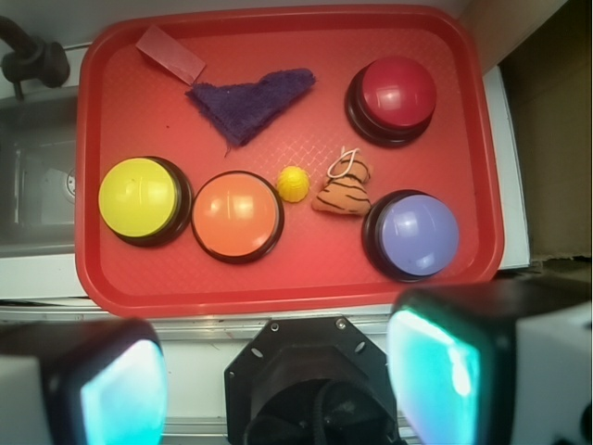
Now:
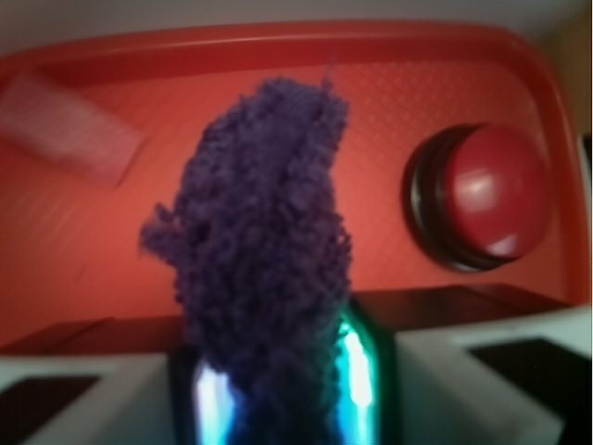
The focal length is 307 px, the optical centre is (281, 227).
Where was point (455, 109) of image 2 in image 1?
[390, 55]
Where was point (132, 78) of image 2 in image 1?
[204, 34]
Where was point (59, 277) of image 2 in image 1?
[158, 129]
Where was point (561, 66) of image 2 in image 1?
[468, 24]
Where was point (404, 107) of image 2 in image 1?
[356, 52]
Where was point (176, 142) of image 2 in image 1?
[223, 66]
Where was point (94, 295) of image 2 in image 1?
[174, 139]
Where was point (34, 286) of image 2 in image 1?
[144, 133]
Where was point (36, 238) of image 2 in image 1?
[148, 109]
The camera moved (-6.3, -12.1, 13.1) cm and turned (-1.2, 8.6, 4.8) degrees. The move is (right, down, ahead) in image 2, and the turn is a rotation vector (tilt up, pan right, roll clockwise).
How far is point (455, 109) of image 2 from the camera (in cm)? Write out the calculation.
Same point in image 1: (390, 55)
Lens distortion: too large to triangulate
Estimated depth: about 19.7 cm
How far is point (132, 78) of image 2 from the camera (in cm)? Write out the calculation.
Same point in image 1: (204, 34)
Lens distortion: too large to triangulate
Estimated depth: about 16.6 cm
